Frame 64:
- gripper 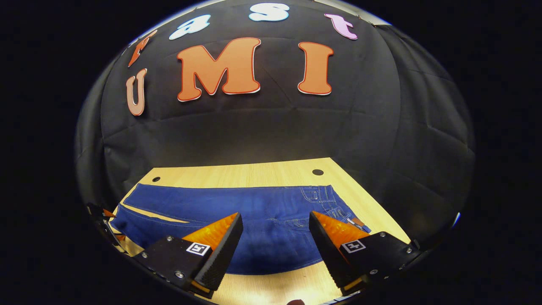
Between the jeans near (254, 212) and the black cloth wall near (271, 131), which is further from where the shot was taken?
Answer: black cloth wall
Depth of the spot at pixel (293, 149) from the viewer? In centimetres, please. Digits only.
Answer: 60.2
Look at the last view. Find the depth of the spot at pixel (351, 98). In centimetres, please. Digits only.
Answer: 48.7
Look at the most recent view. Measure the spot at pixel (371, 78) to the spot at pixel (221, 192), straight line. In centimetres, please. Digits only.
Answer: 87.4
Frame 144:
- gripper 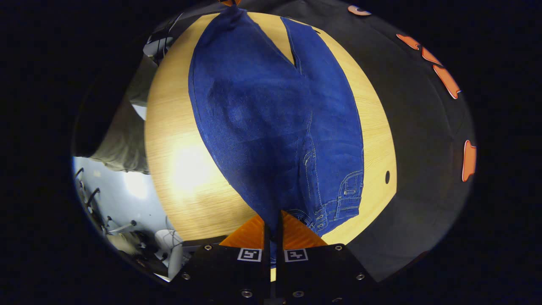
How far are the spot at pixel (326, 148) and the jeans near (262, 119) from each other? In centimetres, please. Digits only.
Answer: 11.9
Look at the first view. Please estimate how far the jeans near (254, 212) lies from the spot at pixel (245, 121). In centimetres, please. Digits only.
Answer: 36.0
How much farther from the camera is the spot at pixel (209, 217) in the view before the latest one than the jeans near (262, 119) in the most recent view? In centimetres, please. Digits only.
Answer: 14.6
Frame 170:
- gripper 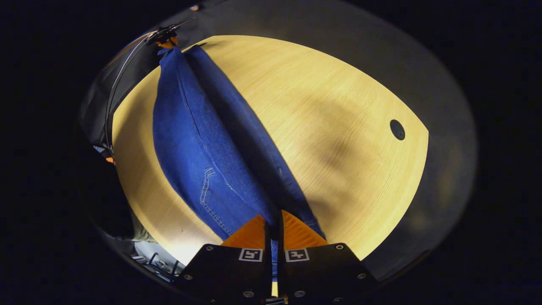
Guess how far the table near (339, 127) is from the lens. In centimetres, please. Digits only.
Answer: 17.6
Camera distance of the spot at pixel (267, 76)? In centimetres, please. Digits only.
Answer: 20.5
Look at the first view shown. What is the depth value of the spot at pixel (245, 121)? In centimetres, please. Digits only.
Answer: 48.9
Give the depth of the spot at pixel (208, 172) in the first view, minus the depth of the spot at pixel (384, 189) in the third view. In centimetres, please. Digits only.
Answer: 40.2
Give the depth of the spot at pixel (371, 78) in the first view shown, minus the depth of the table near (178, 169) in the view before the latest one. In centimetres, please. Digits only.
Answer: 27.8
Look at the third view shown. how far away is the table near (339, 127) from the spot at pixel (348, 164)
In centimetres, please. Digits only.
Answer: 6.2
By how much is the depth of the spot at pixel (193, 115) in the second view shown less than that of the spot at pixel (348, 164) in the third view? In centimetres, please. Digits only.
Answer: 2.3
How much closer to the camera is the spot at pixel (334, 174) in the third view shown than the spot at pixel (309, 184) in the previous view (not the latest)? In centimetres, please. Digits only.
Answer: 3.2
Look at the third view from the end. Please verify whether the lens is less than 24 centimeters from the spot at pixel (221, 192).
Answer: Nope.
